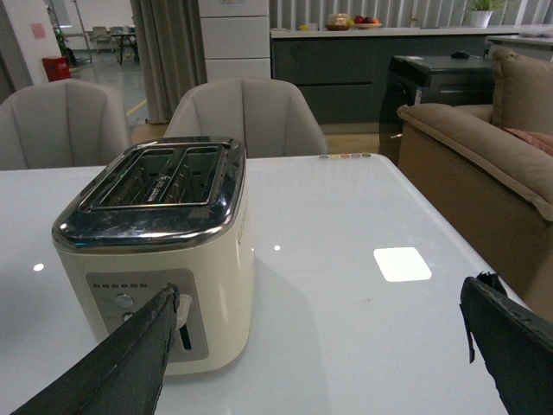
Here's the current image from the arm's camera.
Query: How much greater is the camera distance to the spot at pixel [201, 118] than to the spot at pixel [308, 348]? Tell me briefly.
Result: by 64.2 cm
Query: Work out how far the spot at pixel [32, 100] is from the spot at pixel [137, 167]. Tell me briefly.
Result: I get 88.7 cm.
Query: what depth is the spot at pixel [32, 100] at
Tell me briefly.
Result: The camera is 101.8 cm from the spot at pixel [32, 100].
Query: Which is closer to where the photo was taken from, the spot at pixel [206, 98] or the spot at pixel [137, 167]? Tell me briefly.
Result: The spot at pixel [137, 167], by the look of it.
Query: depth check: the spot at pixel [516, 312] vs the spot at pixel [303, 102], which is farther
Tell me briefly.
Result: It would be the spot at pixel [303, 102].
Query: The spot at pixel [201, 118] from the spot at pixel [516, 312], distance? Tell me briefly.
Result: About 104.5 cm apart.
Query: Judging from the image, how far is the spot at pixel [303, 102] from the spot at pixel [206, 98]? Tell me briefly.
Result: Just about 29.4 cm.
